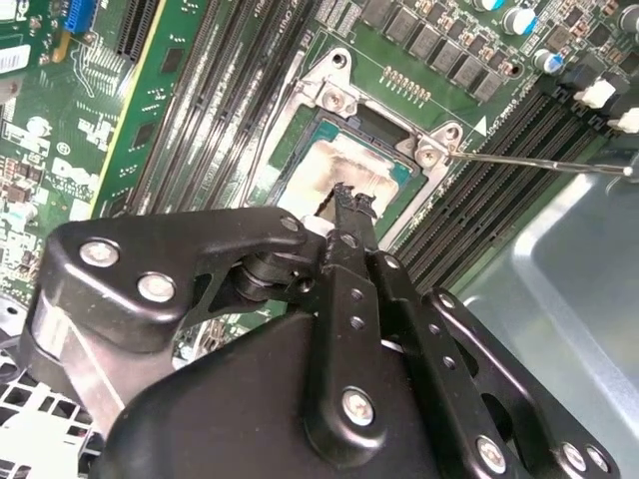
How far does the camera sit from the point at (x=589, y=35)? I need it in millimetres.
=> approx. 146 millimeters
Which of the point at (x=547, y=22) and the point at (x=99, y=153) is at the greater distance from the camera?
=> the point at (x=99, y=153)
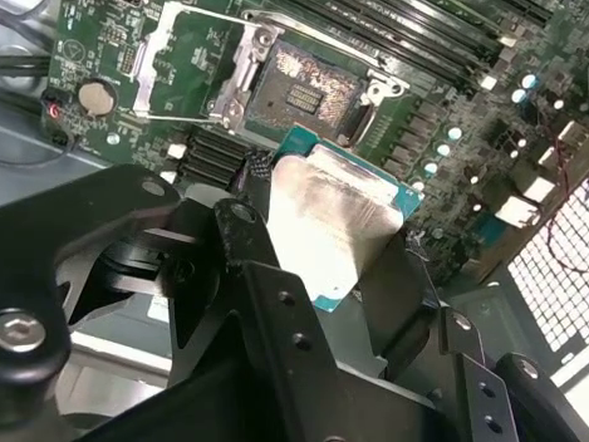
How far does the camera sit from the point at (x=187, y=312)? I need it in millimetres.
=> approx. 106 millimeters
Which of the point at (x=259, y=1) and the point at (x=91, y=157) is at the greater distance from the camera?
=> the point at (x=91, y=157)
